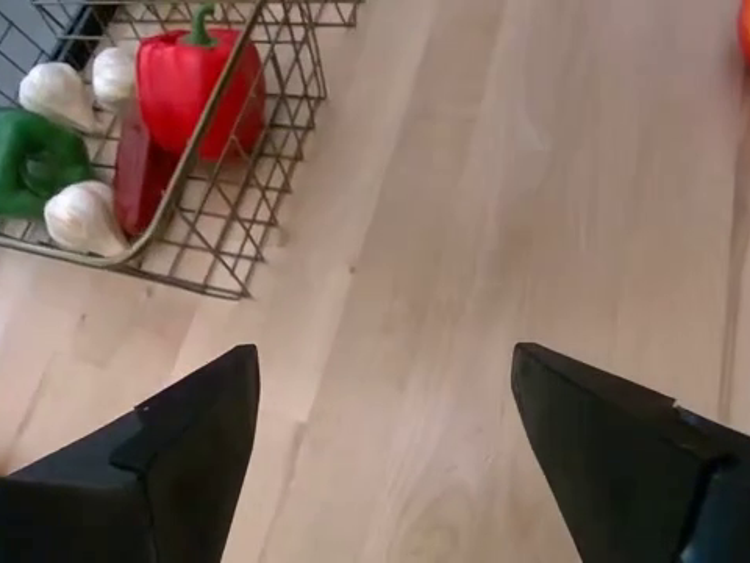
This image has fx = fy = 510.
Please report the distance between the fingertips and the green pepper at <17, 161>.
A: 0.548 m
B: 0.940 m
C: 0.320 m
C: 0.320 m
